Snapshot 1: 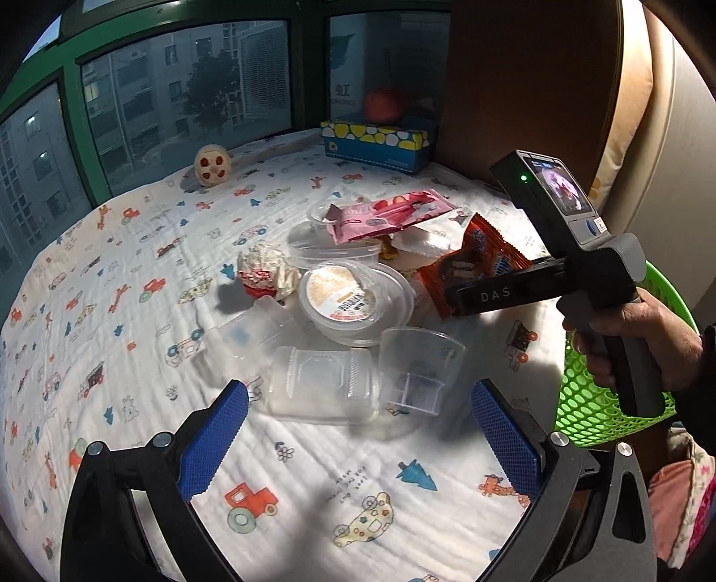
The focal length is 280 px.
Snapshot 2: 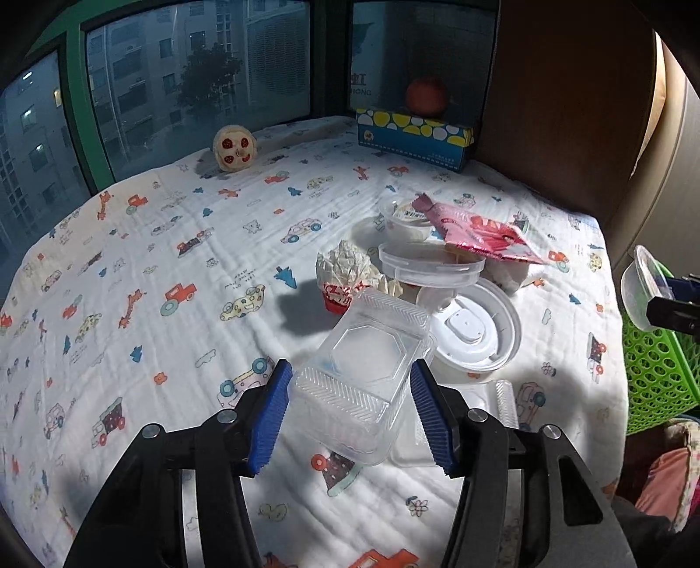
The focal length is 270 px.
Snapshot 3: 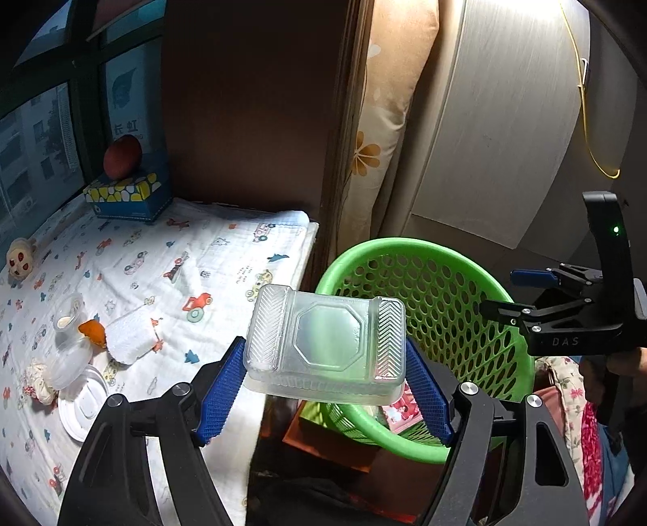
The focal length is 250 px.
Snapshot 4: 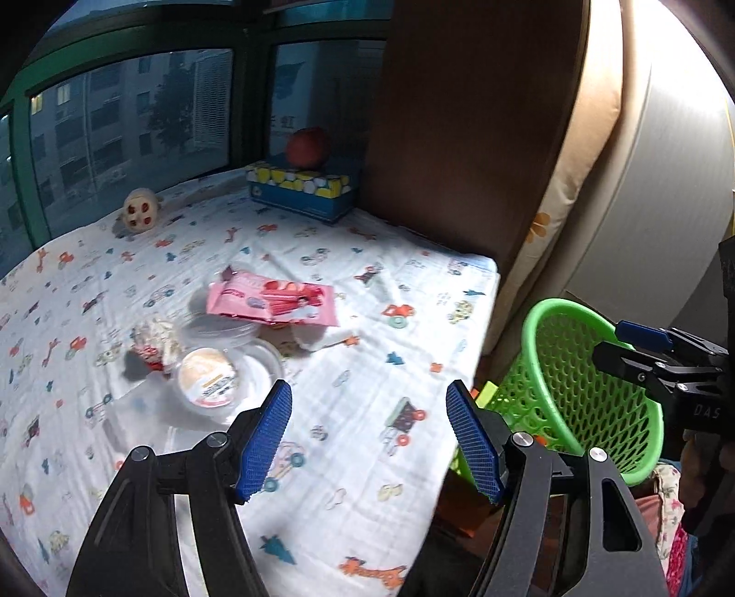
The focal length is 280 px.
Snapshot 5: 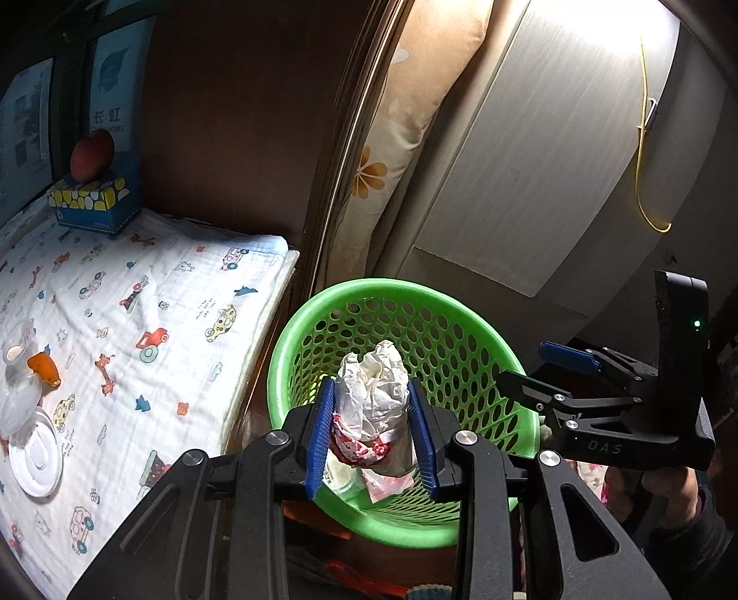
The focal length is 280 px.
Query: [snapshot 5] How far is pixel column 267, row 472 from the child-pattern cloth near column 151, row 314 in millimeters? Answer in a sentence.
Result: The distance from pixel column 267, row 472 to the child-pattern cloth near column 151, row 314 is 287 mm.
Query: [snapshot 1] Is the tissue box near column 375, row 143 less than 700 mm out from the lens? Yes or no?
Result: yes
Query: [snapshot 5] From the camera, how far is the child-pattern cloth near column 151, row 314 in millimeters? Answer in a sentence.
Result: The child-pattern cloth near column 151, row 314 appears at a camera distance of 248 mm.
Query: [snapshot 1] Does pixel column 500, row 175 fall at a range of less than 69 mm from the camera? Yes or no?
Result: no
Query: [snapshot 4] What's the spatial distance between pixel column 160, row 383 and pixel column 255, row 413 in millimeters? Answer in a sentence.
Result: Between pixel column 160, row 383 and pixel column 255, row 413, the distance is 226 mm.
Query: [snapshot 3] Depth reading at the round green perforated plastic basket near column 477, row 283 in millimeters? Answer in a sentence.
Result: The round green perforated plastic basket near column 477, row 283 lies at roughly 298 mm from the camera.
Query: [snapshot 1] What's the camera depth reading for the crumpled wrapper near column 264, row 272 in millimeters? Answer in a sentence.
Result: The crumpled wrapper near column 264, row 272 sits 236 mm from the camera.
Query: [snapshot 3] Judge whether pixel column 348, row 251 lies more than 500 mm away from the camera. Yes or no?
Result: no
